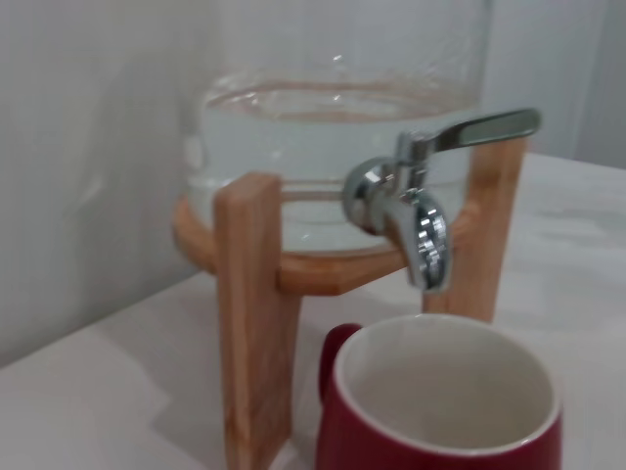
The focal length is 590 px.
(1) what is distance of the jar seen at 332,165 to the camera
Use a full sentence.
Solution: The depth at the jar seen at 332,165 is 10 inches.
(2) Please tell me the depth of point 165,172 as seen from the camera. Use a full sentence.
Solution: The z-distance from the camera to point 165,172 is 17 inches.
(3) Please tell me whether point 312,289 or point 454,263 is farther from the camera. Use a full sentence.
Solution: Of point 312,289 and point 454,263, the one farther from the camera is point 454,263.
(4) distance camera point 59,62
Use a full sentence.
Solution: The distance between the lens and point 59,62 is 13 inches.
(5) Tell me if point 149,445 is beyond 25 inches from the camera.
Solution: nope
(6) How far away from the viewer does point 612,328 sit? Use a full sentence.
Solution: Measured from the camera, point 612,328 is 16 inches away.
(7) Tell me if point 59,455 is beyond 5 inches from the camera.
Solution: yep
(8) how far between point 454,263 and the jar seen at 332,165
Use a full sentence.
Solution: The jar seen at 332,165 lies at a distance from point 454,263 of about 5 inches.
